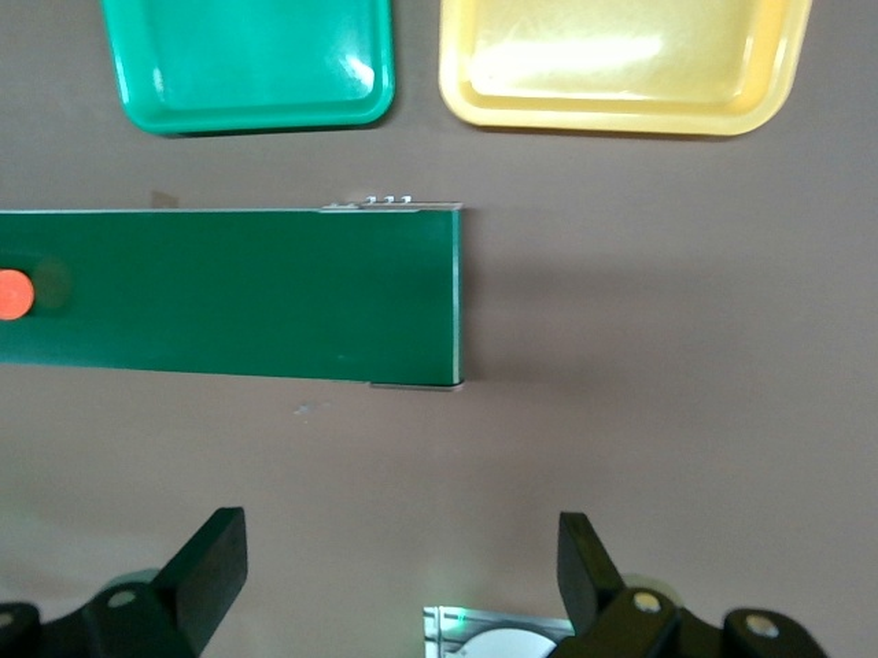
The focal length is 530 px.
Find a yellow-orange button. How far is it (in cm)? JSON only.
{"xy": [17, 288], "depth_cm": 49.6}
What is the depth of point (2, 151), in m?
0.539
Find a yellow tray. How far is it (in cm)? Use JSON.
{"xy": [696, 67], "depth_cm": 41.9}
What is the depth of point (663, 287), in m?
0.479
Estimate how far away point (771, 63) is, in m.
0.394
